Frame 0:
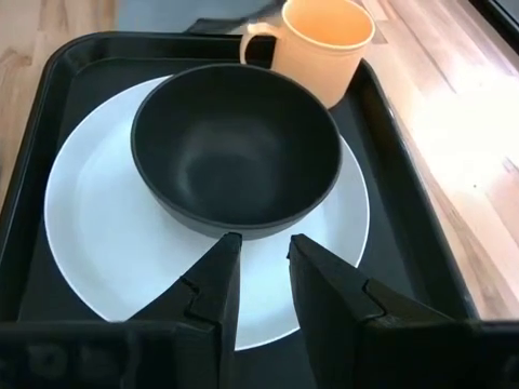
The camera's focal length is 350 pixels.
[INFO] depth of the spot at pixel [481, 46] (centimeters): 50.1
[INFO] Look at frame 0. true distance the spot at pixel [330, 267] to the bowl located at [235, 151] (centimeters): 23.7
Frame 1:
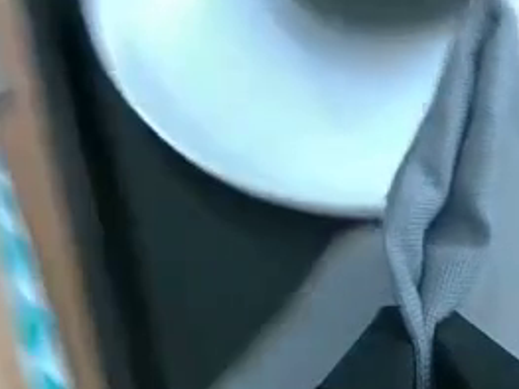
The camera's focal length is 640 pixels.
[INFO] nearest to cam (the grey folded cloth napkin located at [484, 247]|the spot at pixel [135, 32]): grey folded cloth napkin located at [484, 247]
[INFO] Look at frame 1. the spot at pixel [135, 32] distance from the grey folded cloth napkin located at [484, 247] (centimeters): 24.7
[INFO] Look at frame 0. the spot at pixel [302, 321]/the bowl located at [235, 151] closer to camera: spot at pixel [302, 321]
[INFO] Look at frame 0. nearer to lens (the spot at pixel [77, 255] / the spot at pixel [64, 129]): spot at pixel [77, 255]
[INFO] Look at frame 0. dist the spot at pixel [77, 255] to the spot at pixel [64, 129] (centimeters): 14.0
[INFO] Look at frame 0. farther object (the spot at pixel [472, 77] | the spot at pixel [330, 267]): spot at pixel [472, 77]
